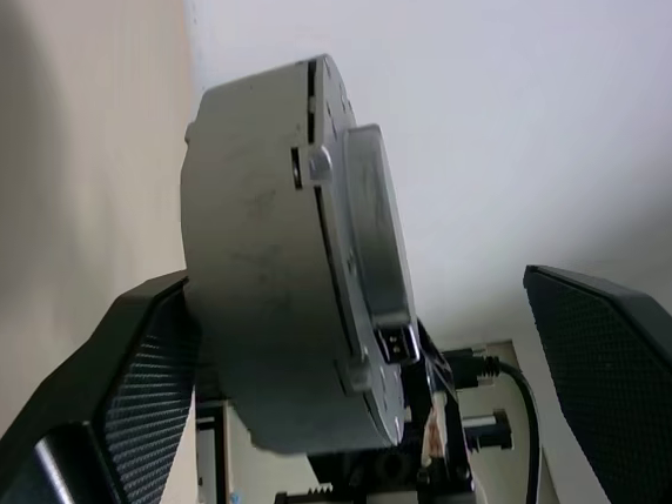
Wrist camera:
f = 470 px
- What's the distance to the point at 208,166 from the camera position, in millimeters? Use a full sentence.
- The point at 208,166 sits 78 millimeters from the camera.
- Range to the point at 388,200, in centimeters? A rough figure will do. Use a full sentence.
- The distance from the camera to the point at 388,200 is 9 centimeters.
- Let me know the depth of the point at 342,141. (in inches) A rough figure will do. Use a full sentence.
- From the lens, the point at 342,141 is about 4 inches away.
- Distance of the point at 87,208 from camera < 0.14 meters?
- no
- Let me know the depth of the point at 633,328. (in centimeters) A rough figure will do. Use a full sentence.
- The range from the camera to the point at 633,328 is 7 centimeters.
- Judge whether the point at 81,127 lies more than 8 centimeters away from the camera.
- yes
